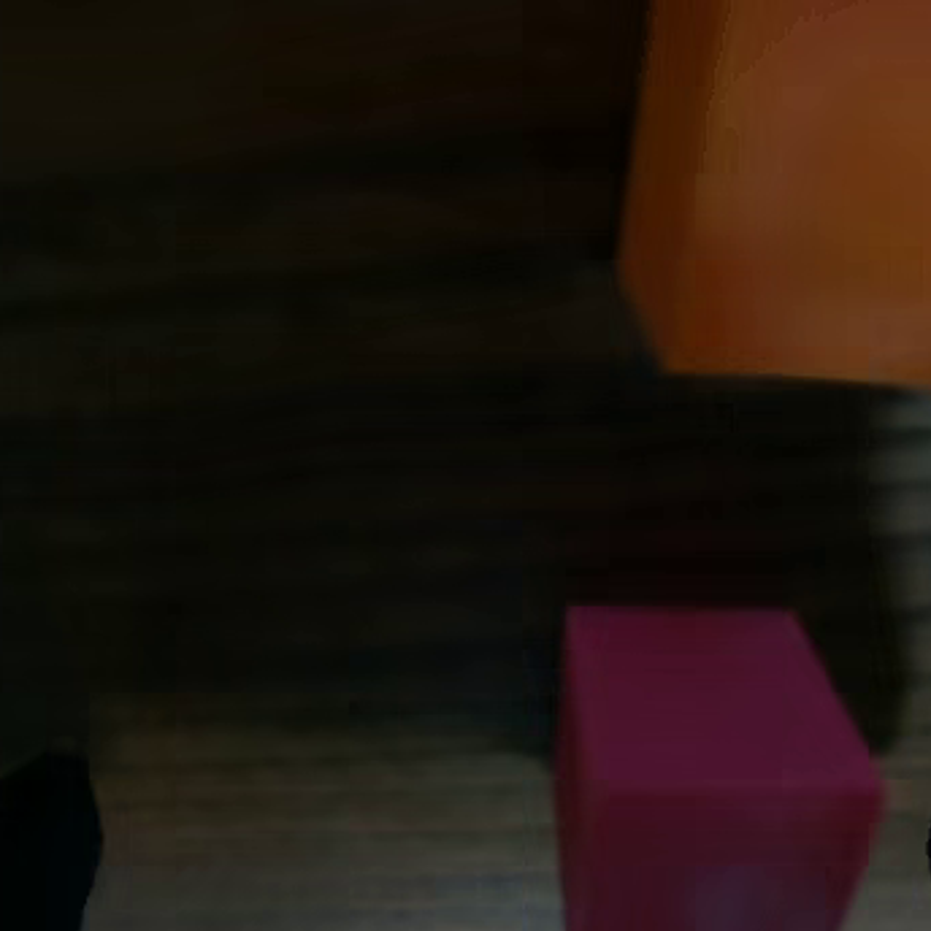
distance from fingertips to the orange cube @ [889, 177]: 7.4 centimeters
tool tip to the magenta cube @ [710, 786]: 3.1 centimeters
